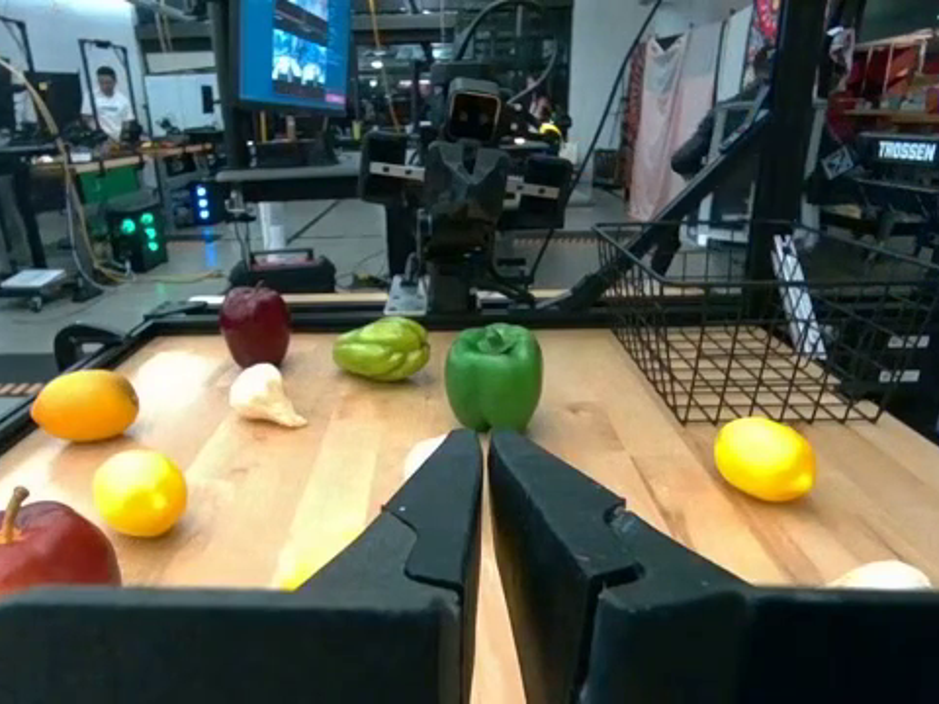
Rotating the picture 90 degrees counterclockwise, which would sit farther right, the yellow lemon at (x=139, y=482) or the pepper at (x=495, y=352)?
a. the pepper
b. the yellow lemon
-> b.
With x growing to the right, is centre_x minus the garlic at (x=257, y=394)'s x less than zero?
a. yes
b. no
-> b.
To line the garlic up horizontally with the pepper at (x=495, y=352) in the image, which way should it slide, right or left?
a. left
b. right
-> b.
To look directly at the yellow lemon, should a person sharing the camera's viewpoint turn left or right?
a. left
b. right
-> a.
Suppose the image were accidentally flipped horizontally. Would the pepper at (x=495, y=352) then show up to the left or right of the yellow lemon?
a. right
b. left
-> b.
